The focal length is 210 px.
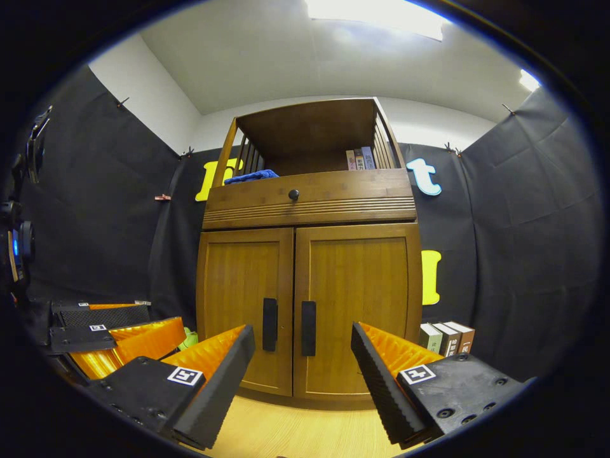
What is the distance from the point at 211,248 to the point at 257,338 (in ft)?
0.963

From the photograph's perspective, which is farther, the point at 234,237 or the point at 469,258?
the point at 469,258

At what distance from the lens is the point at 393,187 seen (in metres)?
0.449

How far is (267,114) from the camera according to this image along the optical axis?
0.732m

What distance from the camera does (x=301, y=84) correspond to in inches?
66.27

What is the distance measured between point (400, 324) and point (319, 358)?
0.200 meters

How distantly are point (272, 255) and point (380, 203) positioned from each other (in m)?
0.287

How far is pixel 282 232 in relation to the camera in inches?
18.80

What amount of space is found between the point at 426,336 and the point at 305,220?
0.524m

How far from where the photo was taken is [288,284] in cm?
44.2

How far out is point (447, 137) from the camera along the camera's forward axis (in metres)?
1.408

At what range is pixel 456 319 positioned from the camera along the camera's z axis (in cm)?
78.5

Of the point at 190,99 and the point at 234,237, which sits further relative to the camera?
the point at 190,99

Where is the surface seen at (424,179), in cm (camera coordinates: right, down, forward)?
(69.3, -33.1, 100.0)

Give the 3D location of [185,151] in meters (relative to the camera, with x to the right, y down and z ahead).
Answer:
(-0.936, -0.700, 1.302)

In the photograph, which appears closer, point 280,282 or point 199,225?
point 280,282

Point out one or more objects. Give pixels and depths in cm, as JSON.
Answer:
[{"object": "shoe cabinet", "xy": [309, 254], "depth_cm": 44.6}]

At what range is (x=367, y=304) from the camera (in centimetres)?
38.4
